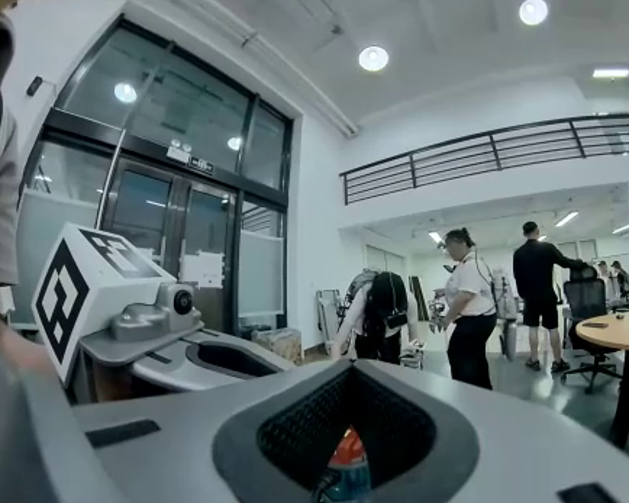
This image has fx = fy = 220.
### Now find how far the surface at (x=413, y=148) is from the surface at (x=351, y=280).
3.11 meters

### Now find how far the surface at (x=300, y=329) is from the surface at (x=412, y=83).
5.24 meters

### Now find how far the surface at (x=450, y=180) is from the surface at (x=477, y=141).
0.98 meters

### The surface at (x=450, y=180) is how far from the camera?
3.26 meters

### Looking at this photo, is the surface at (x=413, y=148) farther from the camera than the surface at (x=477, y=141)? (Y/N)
Y

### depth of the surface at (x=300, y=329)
3.51 meters

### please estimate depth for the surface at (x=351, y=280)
4.79 meters

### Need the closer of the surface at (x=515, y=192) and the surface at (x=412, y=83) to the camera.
the surface at (x=515, y=192)

